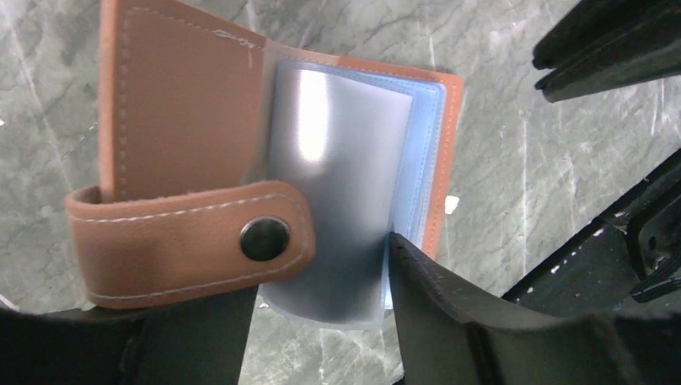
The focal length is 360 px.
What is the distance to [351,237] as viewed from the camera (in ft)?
0.441

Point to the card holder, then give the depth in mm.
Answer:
(184,135), 86 mm

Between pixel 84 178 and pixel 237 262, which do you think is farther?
pixel 84 178

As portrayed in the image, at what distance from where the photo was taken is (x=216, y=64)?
0.307 feet

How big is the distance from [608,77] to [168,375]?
11.3 centimetres

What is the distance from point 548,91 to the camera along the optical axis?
0.095 meters

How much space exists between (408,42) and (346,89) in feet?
0.171

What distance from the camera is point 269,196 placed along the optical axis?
0.229ft

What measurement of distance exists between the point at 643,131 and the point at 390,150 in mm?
188

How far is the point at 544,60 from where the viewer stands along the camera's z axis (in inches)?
3.72

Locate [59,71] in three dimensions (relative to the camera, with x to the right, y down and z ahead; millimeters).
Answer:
(-95, -41, 121)

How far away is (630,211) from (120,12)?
0.937 ft

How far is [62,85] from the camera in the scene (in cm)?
12.2

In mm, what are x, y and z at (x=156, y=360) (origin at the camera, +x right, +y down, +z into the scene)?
(-33, 30, 63)

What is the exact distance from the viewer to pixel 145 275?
6.5 cm

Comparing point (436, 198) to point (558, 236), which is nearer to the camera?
point (436, 198)

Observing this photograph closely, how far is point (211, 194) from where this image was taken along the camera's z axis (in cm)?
6.8

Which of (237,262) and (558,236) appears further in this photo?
(558,236)
